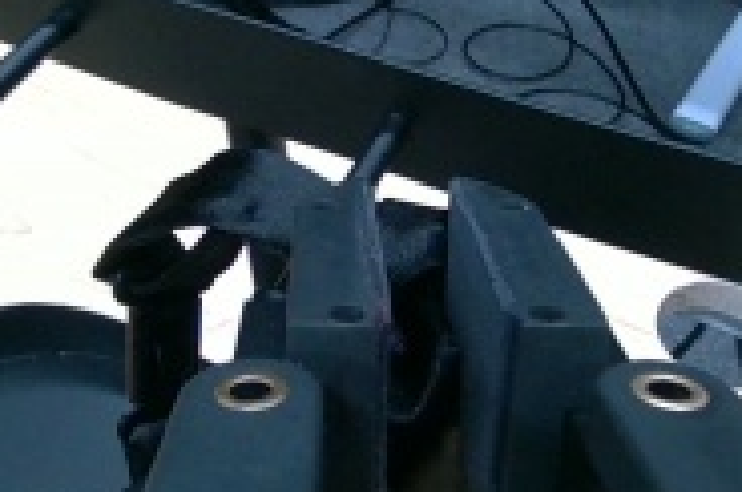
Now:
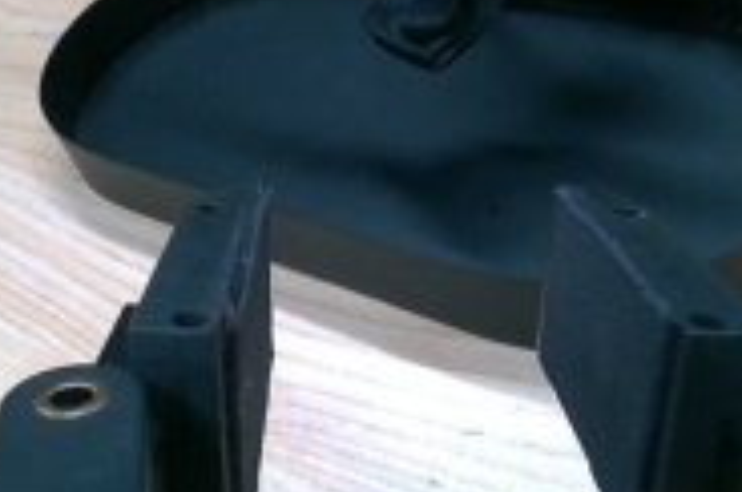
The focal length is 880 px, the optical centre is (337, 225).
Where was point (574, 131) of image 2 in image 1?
out of view
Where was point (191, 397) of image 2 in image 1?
on the gripper
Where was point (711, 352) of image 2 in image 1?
on the gripper
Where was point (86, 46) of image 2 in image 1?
out of view
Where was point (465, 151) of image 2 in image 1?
out of view
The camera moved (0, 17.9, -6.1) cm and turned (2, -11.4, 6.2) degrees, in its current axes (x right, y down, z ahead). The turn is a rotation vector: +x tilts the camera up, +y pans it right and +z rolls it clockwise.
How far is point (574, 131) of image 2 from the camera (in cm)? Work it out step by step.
Match in image 1: out of view, so can't triangulate
Depth by eye ≈ 28.4 cm
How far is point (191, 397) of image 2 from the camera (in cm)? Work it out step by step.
Match in image 1: it moves with the camera, so can't triangulate
Depth by eye ≈ 7.4 cm
